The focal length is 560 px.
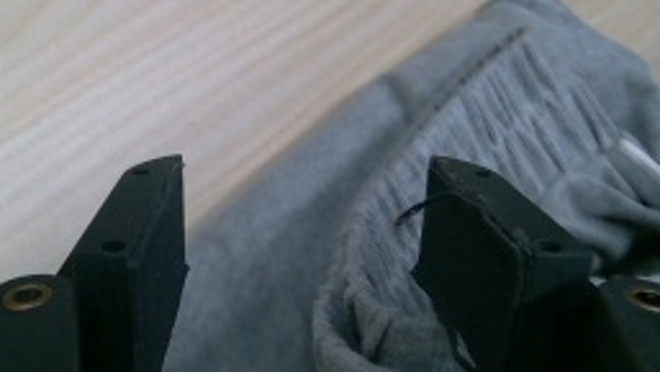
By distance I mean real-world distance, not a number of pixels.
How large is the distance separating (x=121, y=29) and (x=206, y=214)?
76 millimetres

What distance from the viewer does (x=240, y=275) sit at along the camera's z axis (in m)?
0.137

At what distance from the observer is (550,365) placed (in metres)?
0.077

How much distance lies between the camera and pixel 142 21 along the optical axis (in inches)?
7.56

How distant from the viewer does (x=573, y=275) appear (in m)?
0.072

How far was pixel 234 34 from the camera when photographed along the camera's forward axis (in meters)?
0.203

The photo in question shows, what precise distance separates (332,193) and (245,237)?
3.1 cm

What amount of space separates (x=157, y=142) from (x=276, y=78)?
5.1 centimetres

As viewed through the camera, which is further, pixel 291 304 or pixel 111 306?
pixel 291 304

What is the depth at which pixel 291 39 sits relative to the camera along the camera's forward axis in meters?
0.211

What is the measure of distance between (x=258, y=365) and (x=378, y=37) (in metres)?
0.147

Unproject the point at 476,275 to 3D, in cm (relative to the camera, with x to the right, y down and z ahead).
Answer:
(2.1, 1.3, 8.3)

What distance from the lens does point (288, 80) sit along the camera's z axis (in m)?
0.202

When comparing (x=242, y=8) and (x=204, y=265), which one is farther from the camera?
(x=242, y=8)

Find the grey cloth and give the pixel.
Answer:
(535, 109)

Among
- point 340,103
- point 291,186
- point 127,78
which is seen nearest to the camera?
point 291,186

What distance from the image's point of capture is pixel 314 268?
146 mm

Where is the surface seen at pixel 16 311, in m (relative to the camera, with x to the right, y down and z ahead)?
(-0.035, 0.014, 0.058)
